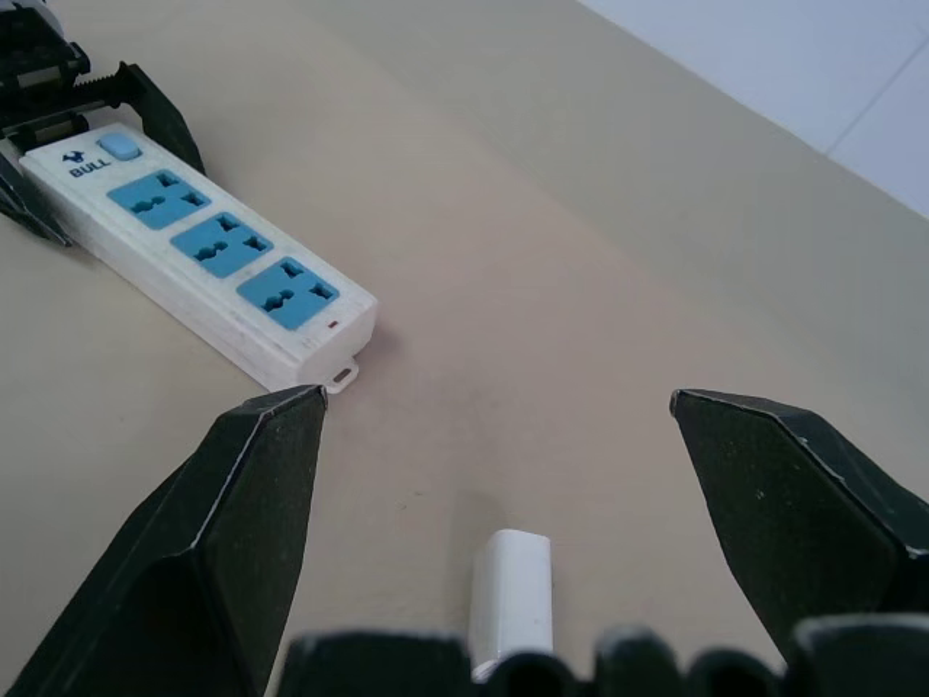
In the real world, how long is the power strip, in centimetres? Format: JSON
Answer: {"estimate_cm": 17.4}
Quick one: is the power strip under 13 cm wide? Format: JSON
Answer: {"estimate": true}
Judging from the image, how far is the pale blue switch located at (121, 145) from the power strip located at (237, 279), in centimetres? Format: JSON
Answer: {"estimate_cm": 9.7}
